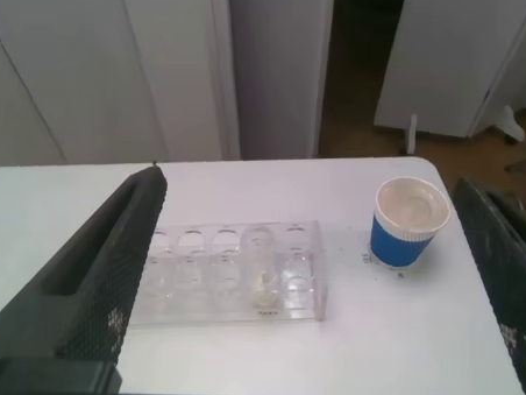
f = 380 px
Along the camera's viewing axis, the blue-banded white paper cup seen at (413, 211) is 391 mm out.
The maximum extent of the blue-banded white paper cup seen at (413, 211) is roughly 101 mm.
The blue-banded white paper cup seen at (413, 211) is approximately 70 mm in width.
